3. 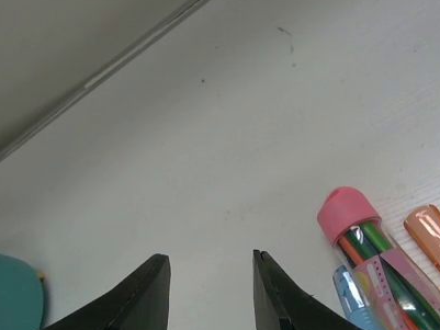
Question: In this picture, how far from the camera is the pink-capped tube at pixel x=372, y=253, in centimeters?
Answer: 29.5cm.

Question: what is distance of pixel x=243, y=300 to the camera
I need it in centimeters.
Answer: 37.8cm.

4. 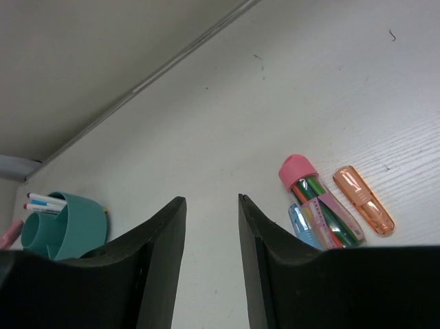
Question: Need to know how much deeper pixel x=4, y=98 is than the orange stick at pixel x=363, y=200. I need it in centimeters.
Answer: 32.1cm.

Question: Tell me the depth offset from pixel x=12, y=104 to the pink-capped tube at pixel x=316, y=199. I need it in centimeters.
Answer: -34.2cm.

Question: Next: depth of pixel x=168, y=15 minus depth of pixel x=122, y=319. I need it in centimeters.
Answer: 47.3cm.

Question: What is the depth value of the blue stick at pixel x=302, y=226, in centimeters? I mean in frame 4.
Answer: 32.0cm.

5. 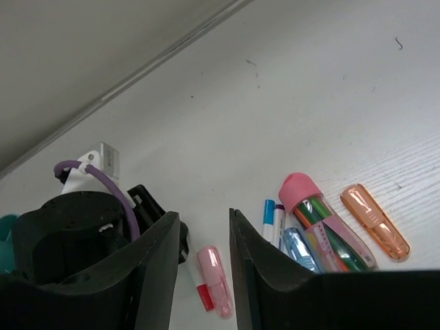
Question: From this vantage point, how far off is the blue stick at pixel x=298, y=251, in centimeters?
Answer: 34.2cm.

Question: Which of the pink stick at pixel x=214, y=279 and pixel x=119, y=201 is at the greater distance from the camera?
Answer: The pink stick at pixel x=214, y=279.

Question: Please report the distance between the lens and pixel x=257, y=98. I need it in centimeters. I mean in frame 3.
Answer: 46.2cm.

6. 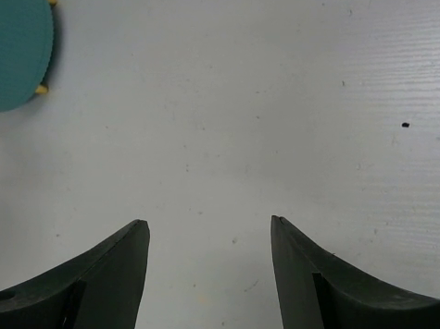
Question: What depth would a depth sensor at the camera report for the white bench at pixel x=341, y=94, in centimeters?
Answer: 23.3cm.

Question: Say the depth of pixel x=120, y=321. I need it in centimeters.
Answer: 10.6cm.

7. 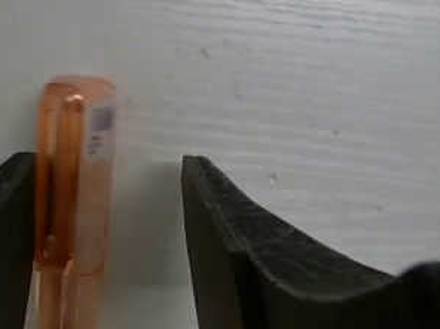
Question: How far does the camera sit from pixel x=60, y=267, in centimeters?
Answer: 14.6cm.

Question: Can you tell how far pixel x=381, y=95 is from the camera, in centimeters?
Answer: 16.6cm.

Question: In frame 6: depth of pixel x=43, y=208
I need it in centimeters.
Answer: 37.2cm.

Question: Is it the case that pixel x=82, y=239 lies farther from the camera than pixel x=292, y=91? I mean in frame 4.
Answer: Yes.

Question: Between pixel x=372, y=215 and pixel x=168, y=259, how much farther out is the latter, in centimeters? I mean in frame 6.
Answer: 7.4cm.

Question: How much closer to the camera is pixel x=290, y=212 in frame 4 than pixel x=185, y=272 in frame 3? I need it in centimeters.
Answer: 8.5cm.

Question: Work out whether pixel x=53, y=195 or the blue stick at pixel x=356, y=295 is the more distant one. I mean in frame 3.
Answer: Pixel x=53, y=195.

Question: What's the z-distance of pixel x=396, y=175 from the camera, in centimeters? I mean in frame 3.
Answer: 34.7cm.

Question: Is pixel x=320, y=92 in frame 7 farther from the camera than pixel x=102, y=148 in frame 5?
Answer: No.

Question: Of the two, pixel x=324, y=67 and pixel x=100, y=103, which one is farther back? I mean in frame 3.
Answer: Pixel x=100, y=103.

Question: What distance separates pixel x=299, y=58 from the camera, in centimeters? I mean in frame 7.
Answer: 16.1cm.

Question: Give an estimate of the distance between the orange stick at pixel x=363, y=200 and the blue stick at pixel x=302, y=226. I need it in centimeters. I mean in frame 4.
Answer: 7.3cm.

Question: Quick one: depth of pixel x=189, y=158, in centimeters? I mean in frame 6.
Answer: 28.7cm.

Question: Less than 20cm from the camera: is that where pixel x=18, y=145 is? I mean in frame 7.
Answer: Yes.

